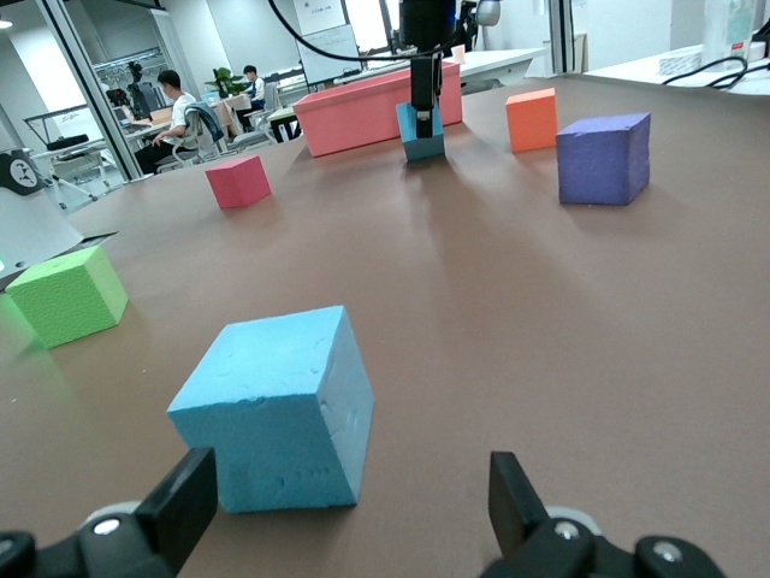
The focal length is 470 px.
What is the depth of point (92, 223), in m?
0.850
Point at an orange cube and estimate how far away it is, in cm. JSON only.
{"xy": [531, 111], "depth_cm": 58.9}
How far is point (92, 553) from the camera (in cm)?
9.6
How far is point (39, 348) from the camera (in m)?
0.403
